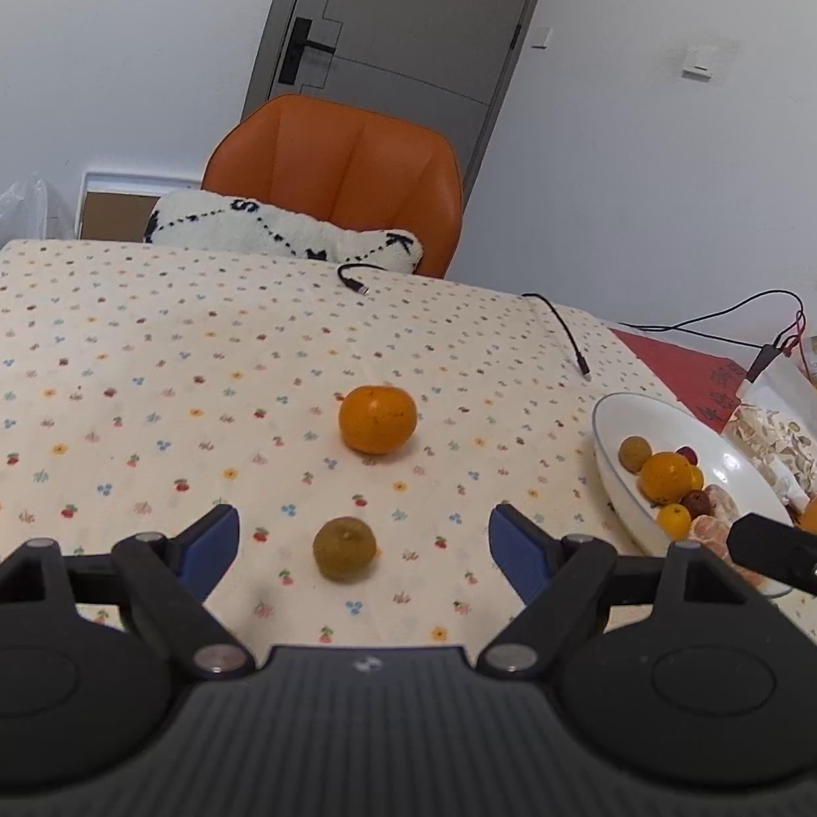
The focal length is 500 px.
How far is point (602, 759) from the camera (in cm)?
3.9
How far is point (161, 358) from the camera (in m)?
0.298
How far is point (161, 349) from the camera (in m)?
0.308
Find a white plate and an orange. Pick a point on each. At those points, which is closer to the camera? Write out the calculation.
White plate: pixel (622, 414), depth ~ 35.1 cm
Orange: pixel (377, 417), depth ~ 26.1 cm
Comparison: 26.1 < 35.1
Closer: orange
